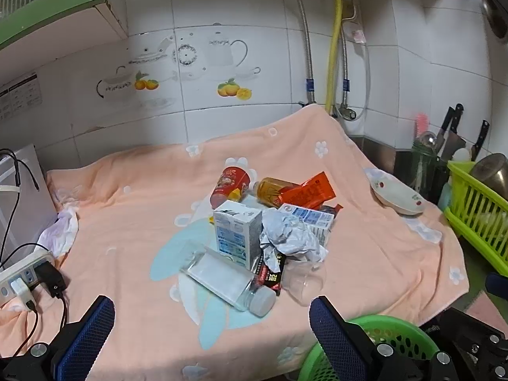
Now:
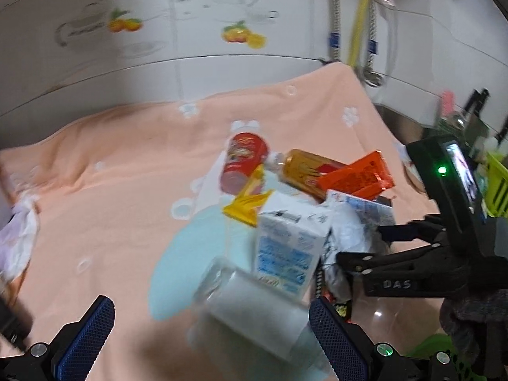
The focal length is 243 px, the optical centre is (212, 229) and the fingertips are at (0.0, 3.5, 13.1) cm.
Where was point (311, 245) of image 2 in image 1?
[241, 229]
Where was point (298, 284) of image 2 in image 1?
[243, 259]
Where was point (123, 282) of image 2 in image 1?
[134, 261]
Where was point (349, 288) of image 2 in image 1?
[278, 263]
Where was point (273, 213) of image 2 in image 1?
[222, 211]
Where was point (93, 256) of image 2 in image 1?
[117, 246]
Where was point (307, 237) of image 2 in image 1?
[238, 223]
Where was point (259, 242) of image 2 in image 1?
[217, 230]
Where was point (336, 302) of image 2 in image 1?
[270, 272]
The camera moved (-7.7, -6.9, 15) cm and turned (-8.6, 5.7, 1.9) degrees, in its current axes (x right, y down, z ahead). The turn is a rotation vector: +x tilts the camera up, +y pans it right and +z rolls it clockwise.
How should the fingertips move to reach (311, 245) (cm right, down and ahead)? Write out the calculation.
Same point in image 1: (241, 229)
Lens distortion: small
With the camera's turn undone = (241, 229) rotated by (8.6, -5.7, -1.9) degrees = (216, 192)
Parallax in x = 216 - 311 = -95 px
Pixels from centre = 216 - 212 = 4 px
Depth = (focal length * move right - pixels from centre * move ahead) / parallax = (243 * (-7.7) - 4 * 15) / (-95) = (-1871.1 - 60) / (-95) = -1931.1 / (-95) = 20.3 cm
Right of the camera: about 8.8 cm
Down from the camera: about 1.4 cm
Offset = (right, down, depth) - fingertips = (8.8, 1.4, 20.3) - (0.0, 3.5, 13.1) = (8.8, -2.1, 7.2) cm
If I closed now, would that point be between the fingertips? no
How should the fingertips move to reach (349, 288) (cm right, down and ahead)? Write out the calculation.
Same point in image 1: (278, 263)
Lens distortion: too large to triangulate
Depth by eye: about 21.7 cm
Right of the camera: about 14.2 cm
Down from the camera: about 6.0 cm
Offset = (right, down, depth) - fingertips = (14.2, 6.0, 21.7) - (0.0, 3.5, 13.1) = (14.2, 2.5, 8.6) cm
If I closed now, would that point be between the fingertips? no
